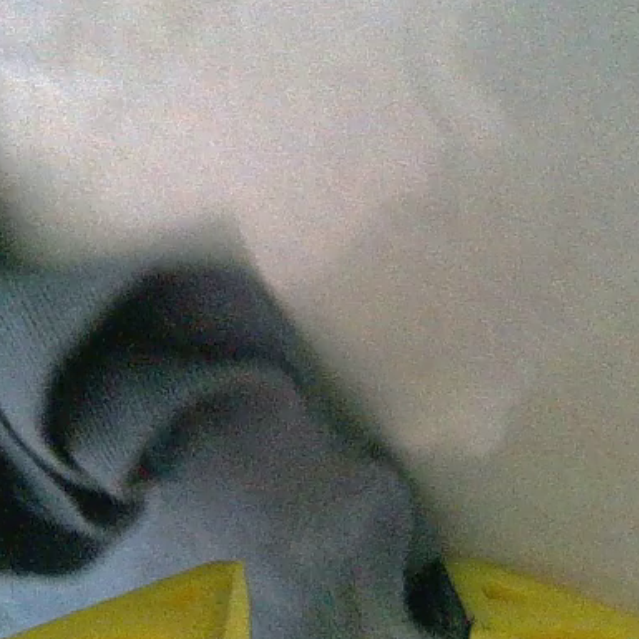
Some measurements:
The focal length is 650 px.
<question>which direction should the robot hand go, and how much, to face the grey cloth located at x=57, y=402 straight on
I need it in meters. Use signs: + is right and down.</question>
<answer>-0.038, -0.027</answer>
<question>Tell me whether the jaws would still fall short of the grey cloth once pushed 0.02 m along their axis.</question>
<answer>no</answer>
